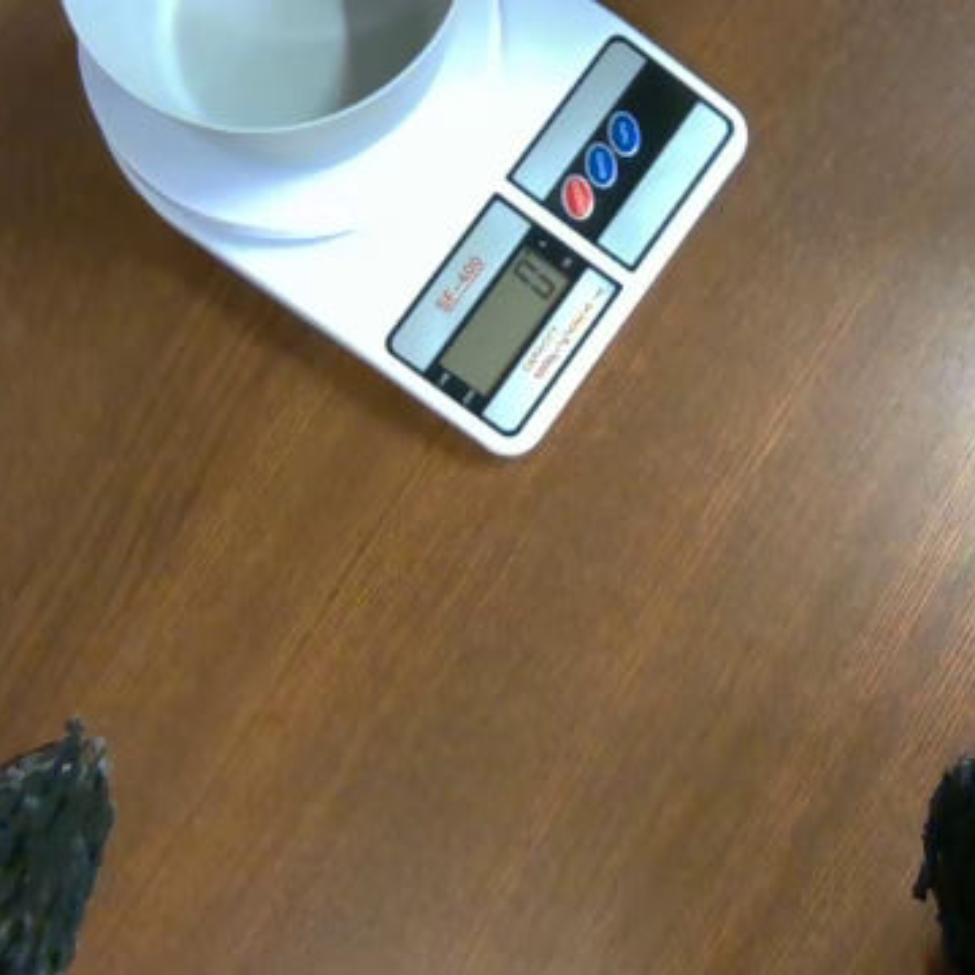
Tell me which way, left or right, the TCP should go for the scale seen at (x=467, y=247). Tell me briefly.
Left, I think.
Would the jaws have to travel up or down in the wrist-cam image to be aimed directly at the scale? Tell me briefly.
Should be up.
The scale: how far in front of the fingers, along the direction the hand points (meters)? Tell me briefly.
About 0.240 m along the axis.
